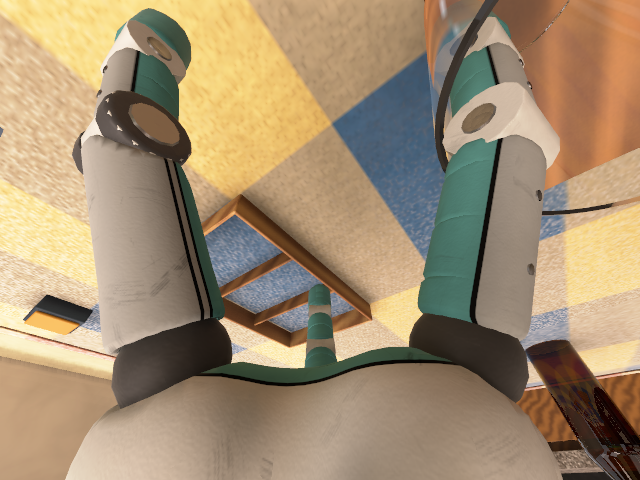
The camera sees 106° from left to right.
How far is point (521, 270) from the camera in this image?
4.2cm

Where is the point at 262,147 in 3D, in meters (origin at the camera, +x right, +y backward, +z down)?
(-0.041, -0.172, -0.065)

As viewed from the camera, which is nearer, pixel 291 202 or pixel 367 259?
pixel 291 202

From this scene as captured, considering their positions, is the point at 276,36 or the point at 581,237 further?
the point at 581,237

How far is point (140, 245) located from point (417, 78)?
0.546 ft

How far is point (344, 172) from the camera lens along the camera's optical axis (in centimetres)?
18.7

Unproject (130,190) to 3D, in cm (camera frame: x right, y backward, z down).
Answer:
(-3.5, -4.6, -0.9)

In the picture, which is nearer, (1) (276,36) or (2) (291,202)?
(1) (276,36)

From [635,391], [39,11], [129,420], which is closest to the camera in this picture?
[129,420]

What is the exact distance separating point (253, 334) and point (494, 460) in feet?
1.294

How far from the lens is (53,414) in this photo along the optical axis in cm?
241.8

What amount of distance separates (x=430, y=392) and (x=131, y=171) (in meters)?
0.062

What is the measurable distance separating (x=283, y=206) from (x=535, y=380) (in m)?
0.754

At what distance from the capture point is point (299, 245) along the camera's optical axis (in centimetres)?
24.0

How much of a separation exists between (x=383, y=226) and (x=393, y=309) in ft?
0.518

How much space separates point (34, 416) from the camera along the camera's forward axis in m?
2.322

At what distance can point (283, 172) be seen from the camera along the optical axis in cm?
18.6

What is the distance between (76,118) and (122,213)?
0.181m

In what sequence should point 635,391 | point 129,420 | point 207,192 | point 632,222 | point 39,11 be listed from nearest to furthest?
1. point 129,420
2. point 39,11
3. point 207,192
4. point 632,222
5. point 635,391

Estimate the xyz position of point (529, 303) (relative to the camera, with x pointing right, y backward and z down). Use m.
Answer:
(0.036, -0.042, 0.011)

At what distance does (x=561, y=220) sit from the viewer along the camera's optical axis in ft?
0.741

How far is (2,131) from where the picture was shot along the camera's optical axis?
0.530 feet

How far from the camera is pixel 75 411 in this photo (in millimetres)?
2542
